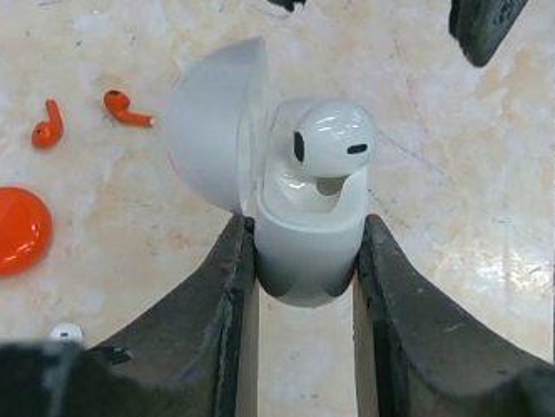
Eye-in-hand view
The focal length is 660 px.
dist the point at [326, 24] to the point at [325, 240]? Report lengths in cm.
The distance is about 33.3 cm.
how about the point at [283, 238], is it farther than 7.9 cm from the camera
Answer yes or no.
yes
What's farther from the viewpoint: the point at [385, 69] or the point at [325, 240]?
I'd go with the point at [385, 69].
Would you say the point at [402, 225] sits under 20 cm away from the camera? Answer yes or no.
no
Between the point at [385, 69] and the point at [509, 178], what's the distance? Report lengths in cm.
Looks like 10.1 cm.
Estimate depth: the point at [552, 302]. Report lengths in cm.
35.2 cm.
Give me the depth of the point at [509, 178]. Report lengths in cm.
37.6 cm or so.
